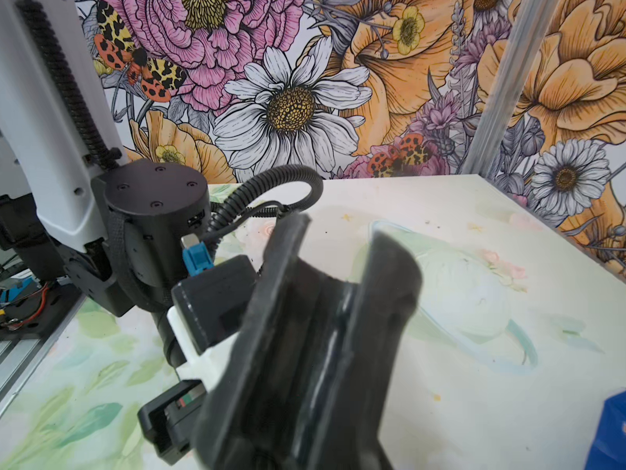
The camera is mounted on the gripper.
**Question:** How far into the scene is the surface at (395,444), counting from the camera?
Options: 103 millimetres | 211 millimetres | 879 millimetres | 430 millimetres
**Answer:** 211 millimetres

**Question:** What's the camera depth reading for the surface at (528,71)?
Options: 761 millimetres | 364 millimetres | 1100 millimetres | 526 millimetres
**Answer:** 526 millimetres

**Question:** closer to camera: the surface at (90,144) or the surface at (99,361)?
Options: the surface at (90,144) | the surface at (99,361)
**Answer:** the surface at (90,144)

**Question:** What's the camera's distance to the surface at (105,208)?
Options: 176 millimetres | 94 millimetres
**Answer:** 176 millimetres

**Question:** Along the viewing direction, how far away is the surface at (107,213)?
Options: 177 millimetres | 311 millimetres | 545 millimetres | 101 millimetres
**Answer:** 177 millimetres

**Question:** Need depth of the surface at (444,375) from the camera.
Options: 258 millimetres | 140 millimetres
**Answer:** 258 millimetres

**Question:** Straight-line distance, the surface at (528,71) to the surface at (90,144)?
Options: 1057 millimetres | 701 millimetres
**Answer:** 701 millimetres

